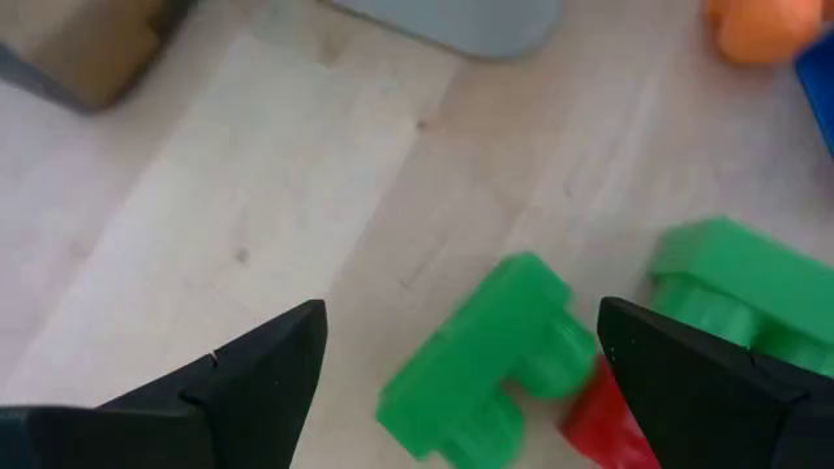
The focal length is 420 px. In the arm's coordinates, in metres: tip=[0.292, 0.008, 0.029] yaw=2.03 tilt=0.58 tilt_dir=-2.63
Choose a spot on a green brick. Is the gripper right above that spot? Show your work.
Green brick: pixel (489, 358)
Going straight down, the gripper lands at: (456, 316)
Error right in the image: about 0.009 m
Error up in the image: about -0.012 m
Image right, in the arm's axes = (cos(yaw), sin(yaw)) = (cos(2.03), sin(2.03)) = (-0.443, 0.896)
Image up, in the arm's axes = (-sin(yaw), cos(yaw)) = (-0.896, -0.443)
Move = error right * image right + error up * image up = 0.009 * (-0.443, 0.896) + (-0.012) * (-0.896, -0.443) = (0.007, 0.013) m
Target = tip + move = (0.292, 0.008) + (0.007, 0.013) = (0.299, 0.021) m
Distance to move = sqrt(0.007^2 + 0.013^2) = 0.015 m
Lined up (within 0.02 m)? 0.015 < 0.02, so yes
